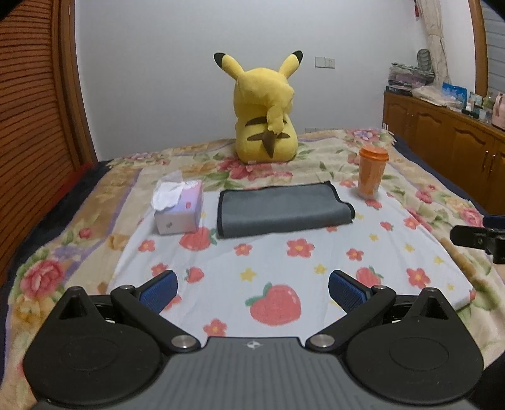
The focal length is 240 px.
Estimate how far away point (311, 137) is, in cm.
105.3
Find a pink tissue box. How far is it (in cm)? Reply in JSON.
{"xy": [181, 218], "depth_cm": 47.2}
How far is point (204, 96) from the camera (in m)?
1.552
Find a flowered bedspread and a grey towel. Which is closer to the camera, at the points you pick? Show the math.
Flowered bedspread: at (85, 255), depth ≈ 43.0 cm
Grey towel: at (248, 212), depth ≈ 51.8 cm
Comparison: 43.0 < 51.8
Closer to the camera: flowered bedspread
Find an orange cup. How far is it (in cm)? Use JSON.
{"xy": [374, 157], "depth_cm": 50.8}
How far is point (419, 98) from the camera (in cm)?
125.0
